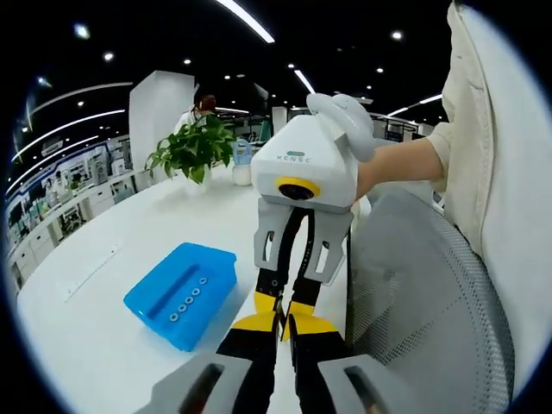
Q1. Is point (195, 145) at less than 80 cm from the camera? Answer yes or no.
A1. yes

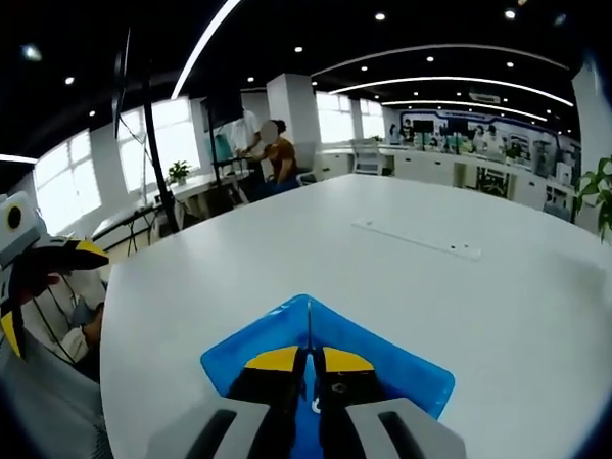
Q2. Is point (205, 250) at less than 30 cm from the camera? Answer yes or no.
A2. no

